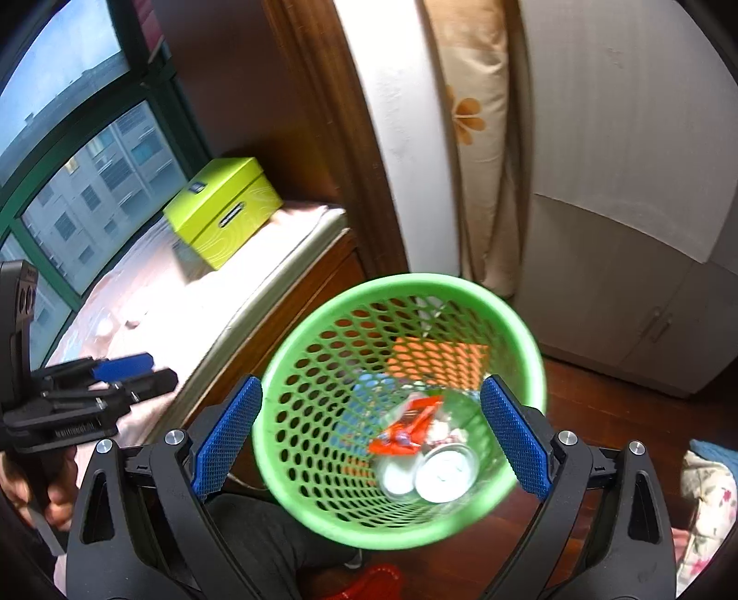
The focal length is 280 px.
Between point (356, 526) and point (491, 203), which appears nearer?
point (356, 526)

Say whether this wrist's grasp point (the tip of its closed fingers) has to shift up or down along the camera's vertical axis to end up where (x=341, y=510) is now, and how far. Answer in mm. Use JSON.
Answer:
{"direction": "down", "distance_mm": 154}

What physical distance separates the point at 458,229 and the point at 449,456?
591mm

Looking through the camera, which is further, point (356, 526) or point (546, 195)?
point (546, 195)

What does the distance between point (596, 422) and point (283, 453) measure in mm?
768

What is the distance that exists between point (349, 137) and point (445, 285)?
208 mm

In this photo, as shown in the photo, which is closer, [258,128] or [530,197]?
[258,128]

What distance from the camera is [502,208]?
0.65 meters

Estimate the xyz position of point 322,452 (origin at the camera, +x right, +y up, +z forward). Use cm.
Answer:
(-5.9, -18.8, 30.9)

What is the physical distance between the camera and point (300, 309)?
0.36 m

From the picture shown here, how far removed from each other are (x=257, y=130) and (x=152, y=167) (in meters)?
0.68

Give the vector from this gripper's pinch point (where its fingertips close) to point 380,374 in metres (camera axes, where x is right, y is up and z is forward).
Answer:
(0.012, -0.075, 0.280)

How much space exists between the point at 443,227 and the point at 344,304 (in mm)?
447

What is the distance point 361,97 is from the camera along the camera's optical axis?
289 mm

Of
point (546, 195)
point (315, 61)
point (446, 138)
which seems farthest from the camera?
point (446, 138)

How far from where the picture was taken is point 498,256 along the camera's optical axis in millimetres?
752

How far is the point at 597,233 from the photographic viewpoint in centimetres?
36.1

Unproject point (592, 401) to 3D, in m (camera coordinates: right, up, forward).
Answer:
(0.609, -0.284, 0.568)

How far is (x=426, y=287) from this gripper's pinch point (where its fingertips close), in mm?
184

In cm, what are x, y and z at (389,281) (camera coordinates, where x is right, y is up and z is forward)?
(2.0, 1.9, 31.5)

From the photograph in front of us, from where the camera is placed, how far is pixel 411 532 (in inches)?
5.50

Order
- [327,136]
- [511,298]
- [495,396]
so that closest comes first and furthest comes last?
[495,396] → [327,136] → [511,298]

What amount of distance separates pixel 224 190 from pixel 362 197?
0.607 ft

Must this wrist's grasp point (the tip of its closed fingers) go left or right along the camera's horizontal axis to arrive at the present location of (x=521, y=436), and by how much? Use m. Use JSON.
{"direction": "right", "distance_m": 0.047}

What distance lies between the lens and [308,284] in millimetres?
358

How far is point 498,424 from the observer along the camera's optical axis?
0.09 meters

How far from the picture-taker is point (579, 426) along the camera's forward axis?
54.4 cm
